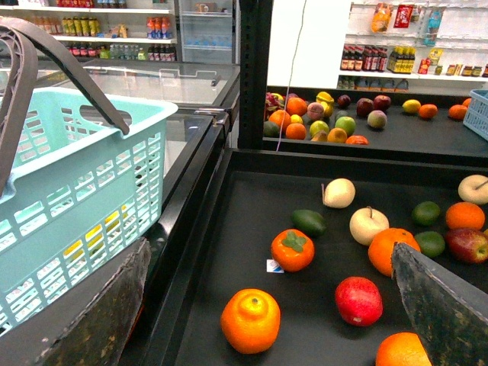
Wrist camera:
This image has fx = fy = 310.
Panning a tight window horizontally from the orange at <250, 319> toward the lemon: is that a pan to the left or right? right
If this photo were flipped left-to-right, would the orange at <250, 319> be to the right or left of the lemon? right
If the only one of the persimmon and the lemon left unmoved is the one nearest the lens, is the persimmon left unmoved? yes
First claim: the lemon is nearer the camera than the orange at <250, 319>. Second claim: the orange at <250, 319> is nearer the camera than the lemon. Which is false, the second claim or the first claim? the first claim
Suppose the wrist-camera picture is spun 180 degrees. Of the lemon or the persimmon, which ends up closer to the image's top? the persimmon
